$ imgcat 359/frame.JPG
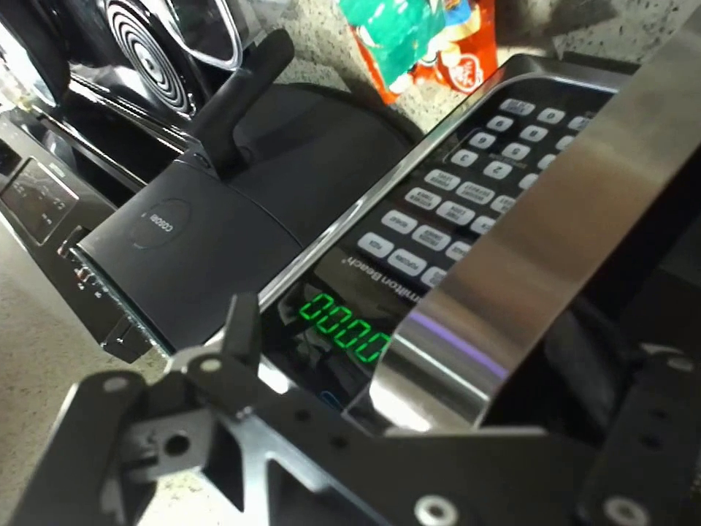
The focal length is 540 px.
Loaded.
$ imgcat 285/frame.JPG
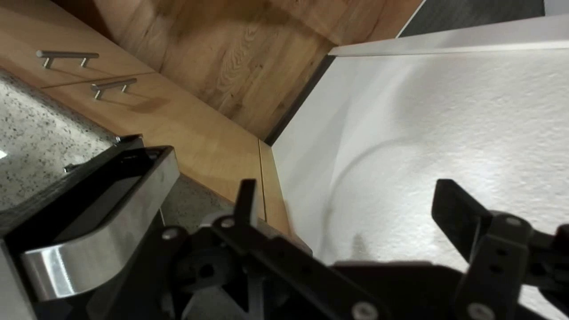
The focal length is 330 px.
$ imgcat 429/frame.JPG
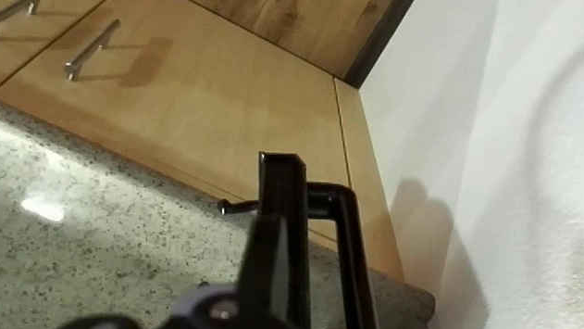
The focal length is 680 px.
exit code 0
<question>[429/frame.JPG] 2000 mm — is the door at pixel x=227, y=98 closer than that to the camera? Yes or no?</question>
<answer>yes</answer>
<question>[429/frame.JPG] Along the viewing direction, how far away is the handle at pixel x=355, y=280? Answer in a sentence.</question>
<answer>It's about 442 mm away.</answer>
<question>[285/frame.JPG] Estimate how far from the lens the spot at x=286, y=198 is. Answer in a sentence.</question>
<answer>The camera is 785 mm from the spot at x=286, y=198.</answer>
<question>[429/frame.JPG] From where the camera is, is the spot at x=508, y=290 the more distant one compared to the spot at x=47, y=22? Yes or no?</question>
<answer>no</answer>
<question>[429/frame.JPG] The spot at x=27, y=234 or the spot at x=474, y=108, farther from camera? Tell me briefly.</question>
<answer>the spot at x=474, y=108</answer>
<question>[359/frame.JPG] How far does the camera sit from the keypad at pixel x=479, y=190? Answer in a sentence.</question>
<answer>The keypad at pixel x=479, y=190 sits about 271 mm away.</answer>
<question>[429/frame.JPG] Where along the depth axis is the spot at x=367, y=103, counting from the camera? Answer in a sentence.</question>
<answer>It's about 1316 mm away.</answer>
